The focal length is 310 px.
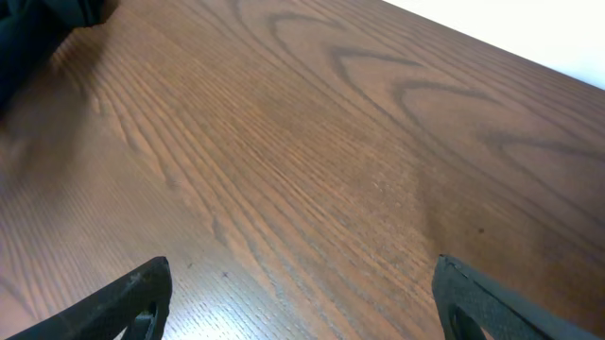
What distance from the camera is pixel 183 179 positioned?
1.117 feet

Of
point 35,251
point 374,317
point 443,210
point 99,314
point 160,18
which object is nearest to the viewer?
point 99,314

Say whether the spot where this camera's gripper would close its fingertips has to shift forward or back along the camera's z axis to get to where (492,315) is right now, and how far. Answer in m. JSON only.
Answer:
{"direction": "back", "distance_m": 0.029}

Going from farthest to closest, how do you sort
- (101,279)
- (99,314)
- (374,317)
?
(101,279) → (374,317) → (99,314)

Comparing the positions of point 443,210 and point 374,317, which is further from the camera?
point 443,210

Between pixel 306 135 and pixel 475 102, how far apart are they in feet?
0.582

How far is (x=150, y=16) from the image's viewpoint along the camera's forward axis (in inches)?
18.63

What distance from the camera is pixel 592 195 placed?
258 mm

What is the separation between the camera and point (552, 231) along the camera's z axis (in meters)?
0.253

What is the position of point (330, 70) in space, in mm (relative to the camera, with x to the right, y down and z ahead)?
(36, -117, 365)

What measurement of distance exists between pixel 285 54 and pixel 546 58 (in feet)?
0.928

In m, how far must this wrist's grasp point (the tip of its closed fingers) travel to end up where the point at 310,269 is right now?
0.191

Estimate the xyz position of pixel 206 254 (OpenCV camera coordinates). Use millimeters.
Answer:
(-91, 85, 301)

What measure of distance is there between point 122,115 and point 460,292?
1.420 feet

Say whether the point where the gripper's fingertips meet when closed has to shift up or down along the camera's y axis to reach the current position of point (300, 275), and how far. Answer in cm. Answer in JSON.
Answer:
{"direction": "down", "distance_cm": 6.1}

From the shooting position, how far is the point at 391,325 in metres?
0.247

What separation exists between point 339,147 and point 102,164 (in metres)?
0.287

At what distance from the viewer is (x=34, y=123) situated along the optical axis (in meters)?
0.424

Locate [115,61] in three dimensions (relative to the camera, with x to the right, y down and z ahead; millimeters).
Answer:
(-270, -157, 446)

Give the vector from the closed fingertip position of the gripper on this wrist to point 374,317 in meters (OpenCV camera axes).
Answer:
(0.062, 0.088, 0.157)

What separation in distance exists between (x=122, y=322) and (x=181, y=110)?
0.344 meters

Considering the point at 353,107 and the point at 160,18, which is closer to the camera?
the point at 353,107

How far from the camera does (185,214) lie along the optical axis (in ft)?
1.058

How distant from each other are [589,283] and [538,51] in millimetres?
221

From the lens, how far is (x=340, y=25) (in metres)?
0.390

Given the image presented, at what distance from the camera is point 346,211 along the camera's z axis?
293 millimetres

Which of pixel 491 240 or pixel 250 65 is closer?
pixel 491 240
